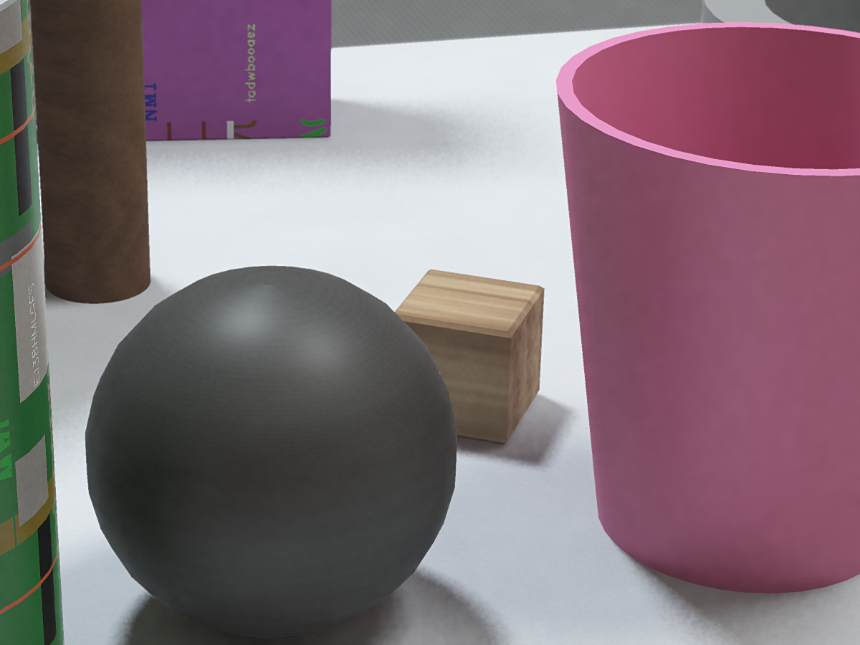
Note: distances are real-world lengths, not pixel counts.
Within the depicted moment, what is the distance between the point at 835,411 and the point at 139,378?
0.125 meters

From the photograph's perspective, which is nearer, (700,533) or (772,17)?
(700,533)

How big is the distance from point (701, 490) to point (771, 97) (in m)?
0.087

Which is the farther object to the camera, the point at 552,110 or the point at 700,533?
the point at 552,110

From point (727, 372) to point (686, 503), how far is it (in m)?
0.032

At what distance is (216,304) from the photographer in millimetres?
384

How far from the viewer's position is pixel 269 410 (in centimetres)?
37.0

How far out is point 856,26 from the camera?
0.649 metres

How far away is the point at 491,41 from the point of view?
726 mm

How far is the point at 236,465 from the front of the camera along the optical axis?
0.370 meters

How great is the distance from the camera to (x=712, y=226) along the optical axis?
1.265 ft

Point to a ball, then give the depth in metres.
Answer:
(271, 451), 0.369 metres

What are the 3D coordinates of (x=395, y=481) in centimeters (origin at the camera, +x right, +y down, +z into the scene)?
(-0.6, 2.7, 37.8)

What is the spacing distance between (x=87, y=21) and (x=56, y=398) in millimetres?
86

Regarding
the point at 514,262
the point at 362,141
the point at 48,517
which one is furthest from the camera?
the point at 362,141

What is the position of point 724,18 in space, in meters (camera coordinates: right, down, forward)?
(0.078, -0.080, 0.594)

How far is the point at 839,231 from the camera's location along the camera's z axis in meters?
0.382

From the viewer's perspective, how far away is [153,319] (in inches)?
15.34
